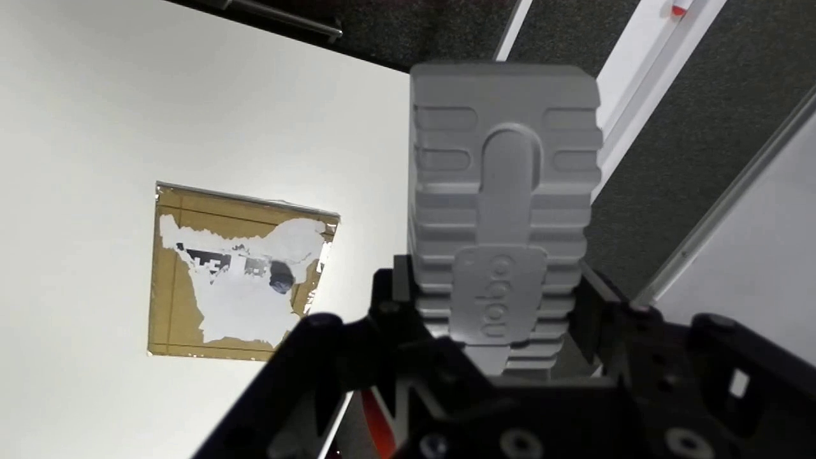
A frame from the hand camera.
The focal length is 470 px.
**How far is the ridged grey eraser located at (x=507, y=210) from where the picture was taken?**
5.4 inches

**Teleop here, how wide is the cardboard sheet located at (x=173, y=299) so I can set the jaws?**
7.8 inches

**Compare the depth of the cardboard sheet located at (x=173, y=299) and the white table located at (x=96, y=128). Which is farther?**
The cardboard sheet

